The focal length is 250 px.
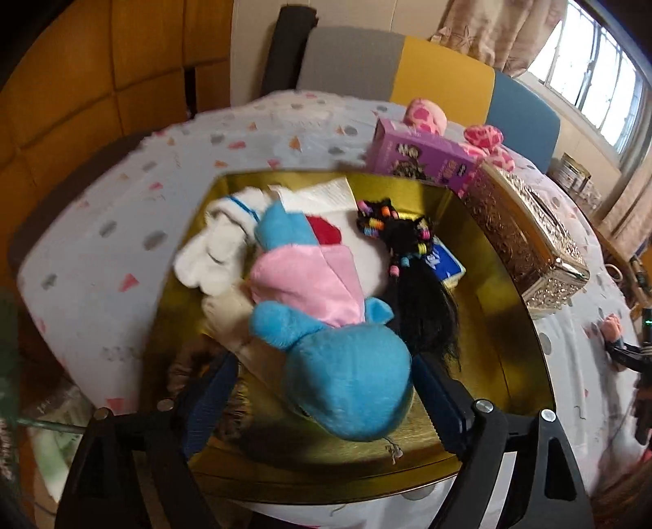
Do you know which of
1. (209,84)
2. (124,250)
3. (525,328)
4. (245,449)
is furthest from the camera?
(209,84)

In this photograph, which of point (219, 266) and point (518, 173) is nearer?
point (219, 266)

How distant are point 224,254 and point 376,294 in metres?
0.126

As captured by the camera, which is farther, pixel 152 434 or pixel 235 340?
pixel 235 340

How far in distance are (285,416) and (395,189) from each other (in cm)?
25.7

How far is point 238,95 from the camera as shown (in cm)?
107.0

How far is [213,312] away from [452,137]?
29.91 inches

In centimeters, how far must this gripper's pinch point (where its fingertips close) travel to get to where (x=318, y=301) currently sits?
2.6

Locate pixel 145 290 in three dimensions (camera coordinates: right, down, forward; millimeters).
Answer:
(-172, 6, 197)

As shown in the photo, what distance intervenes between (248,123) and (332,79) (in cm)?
55.9

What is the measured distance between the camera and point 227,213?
19.8 cm

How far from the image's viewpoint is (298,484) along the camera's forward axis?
122mm

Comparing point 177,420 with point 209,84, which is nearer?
point 177,420

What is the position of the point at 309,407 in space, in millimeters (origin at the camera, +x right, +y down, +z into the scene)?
(-6, 54, 100)

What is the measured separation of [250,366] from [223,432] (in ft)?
0.155

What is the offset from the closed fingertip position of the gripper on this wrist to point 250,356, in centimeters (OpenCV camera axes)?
(-4.6, 1.1, 2.0)

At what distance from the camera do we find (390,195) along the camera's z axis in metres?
0.277

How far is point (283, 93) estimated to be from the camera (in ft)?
2.257

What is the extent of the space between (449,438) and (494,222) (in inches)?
9.59

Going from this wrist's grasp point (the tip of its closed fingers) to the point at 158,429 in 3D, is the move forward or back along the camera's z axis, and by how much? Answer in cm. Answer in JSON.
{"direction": "back", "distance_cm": 7.6}

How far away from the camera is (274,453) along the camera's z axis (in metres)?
0.137

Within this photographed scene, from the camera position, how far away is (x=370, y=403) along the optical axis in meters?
0.093

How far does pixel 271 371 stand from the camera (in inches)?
5.76

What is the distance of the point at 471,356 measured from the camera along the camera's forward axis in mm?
191

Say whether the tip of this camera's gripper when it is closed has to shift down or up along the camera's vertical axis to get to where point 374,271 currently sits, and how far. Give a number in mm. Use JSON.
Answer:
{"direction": "up", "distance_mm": 45}

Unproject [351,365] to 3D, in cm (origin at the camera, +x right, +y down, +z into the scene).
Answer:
(1.1, 3.2, 9.6)

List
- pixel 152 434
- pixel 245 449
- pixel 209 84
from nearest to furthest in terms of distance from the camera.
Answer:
pixel 152 434 → pixel 245 449 → pixel 209 84
